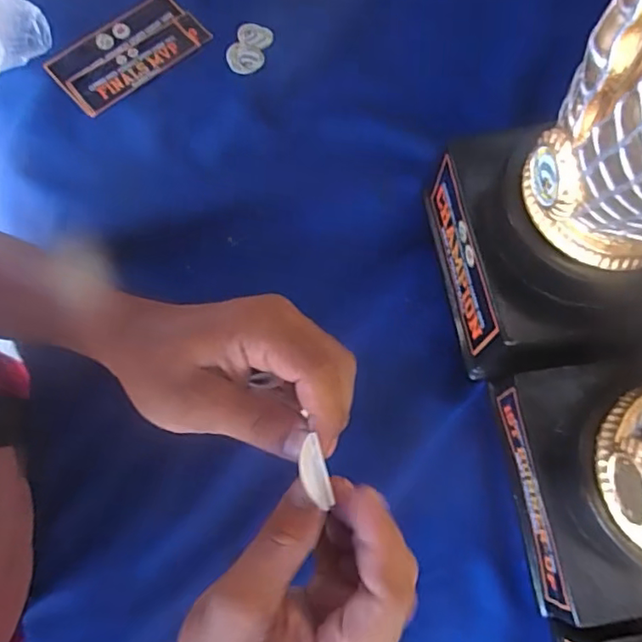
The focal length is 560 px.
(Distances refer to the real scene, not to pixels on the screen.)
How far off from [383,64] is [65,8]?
30.1cm

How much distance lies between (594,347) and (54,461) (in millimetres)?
448

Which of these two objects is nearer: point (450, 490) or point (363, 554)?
point (363, 554)

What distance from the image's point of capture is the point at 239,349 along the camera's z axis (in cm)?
25.8

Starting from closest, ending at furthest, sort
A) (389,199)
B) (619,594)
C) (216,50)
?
(619,594) → (389,199) → (216,50)

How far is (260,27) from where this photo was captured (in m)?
0.544

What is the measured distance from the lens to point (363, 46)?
54.5cm

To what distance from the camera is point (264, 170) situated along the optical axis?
48.9 cm

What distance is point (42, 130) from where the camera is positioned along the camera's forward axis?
511 mm

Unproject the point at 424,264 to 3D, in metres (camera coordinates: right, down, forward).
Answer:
(0.089, -0.049, 0.481)

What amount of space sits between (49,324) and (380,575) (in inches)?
8.67

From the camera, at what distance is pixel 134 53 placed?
0.534m

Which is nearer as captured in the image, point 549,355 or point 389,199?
point 549,355

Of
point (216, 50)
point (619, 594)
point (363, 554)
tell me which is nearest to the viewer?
point (363, 554)

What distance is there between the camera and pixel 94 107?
52.1cm

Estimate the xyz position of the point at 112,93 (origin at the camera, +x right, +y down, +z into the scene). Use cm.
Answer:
(-19.3, -21.0, 52.3)

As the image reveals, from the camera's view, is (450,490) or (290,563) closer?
(290,563)

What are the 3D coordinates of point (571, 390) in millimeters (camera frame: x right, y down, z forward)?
(174, 48, 390)

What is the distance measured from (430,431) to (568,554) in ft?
0.393

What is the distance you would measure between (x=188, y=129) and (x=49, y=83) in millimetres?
138

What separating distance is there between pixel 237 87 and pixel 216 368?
14.18 inches

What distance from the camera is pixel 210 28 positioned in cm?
54.7

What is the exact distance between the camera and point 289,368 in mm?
252
